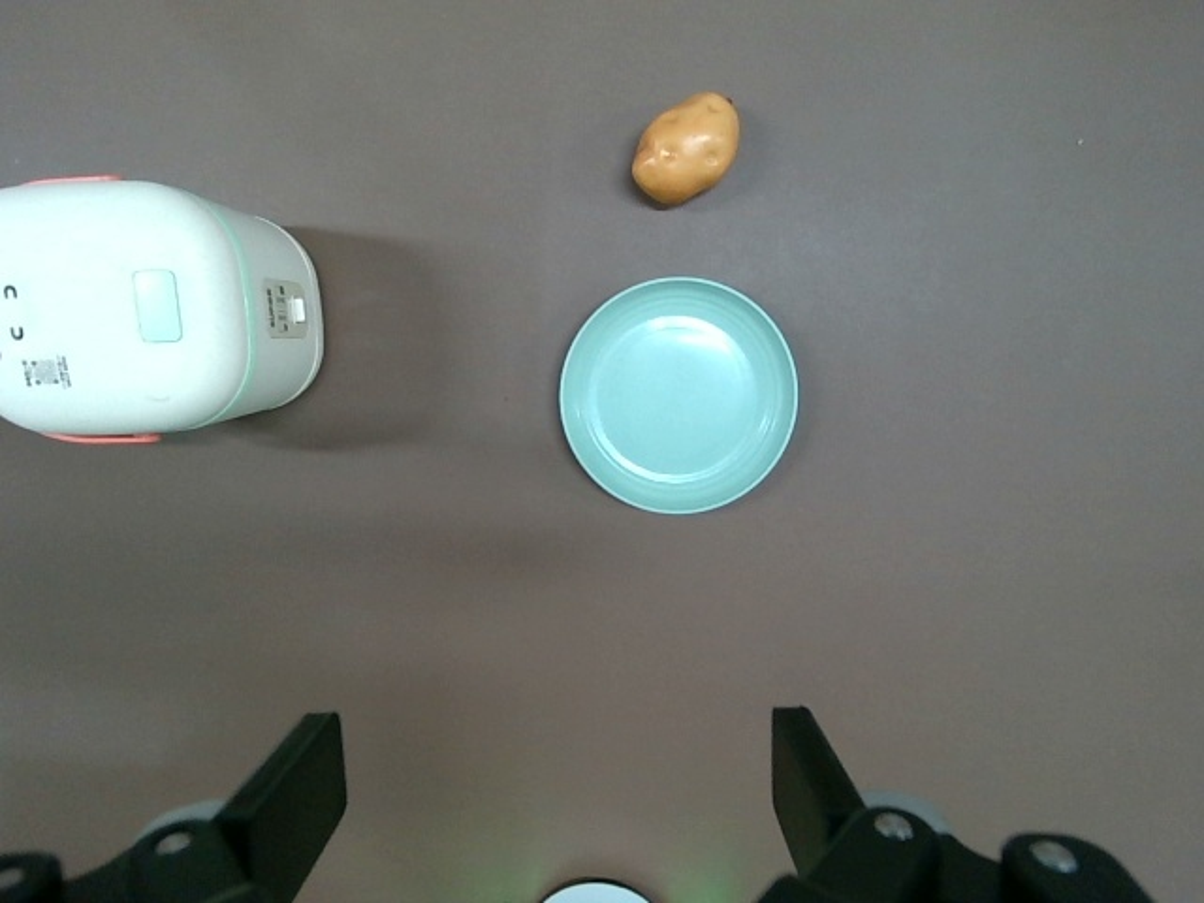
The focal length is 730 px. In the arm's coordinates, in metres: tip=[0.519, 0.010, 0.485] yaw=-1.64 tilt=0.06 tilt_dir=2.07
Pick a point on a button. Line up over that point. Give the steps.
Button: pixel (157, 305)
Going straight down, the gripper lands at: (631, 424)
Error right in the image ≈ -0.290 m
Error up in the image ≈ 0.101 m
Image right, in the arm's axes = (cos(yaw), sin(yaw)) = (cos(-1.64), sin(-1.64)) = (-0.069, -0.998)
Image up, in the arm's axes = (-sin(yaw), cos(yaw)) = (0.998, -0.069)
Move = error right × image right + error up × image up = -0.290 × (-0.069, -0.998) + 0.101 × (0.998, -0.069) = (0.121, 0.282) m
Goal = tip + move = (0.519, 0.010) + (0.121, 0.282) = (0.640, 0.292) m
Distance to move = √(0.121² + 0.282²) = 0.307 m
Lined up to begin with (within 0.02 m)? 0.307 ≥ 0.02, so no
